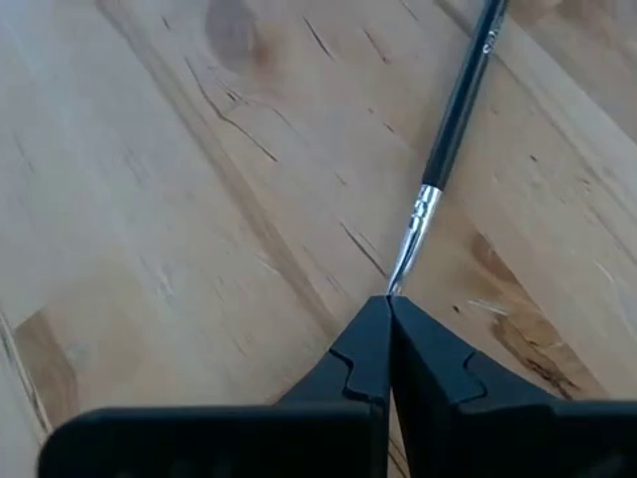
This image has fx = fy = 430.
Could you estimate how far the surface at (40, 37) is from the camera (centimetres)?
In camera coordinates, the surface at (40, 37) has a depth of 15.8 cm.
Estimate depth: the surface at (138, 94). I need it in centimetres.
The distance between the camera and the surface at (138, 94) comes out to 14.2 cm.
Roughly how far is the surface at (138, 94) from the surface at (552, 163) in the actual scene (centimetres)?
The surface at (552, 163) lies at a distance from the surface at (138, 94) of about 12.6 cm.
Find which of the surface at (250, 391) and the surface at (118, 166) lies farther from the camera.
Between the surface at (250, 391) and the surface at (118, 166), the one lying at greater depth is the surface at (118, 166).
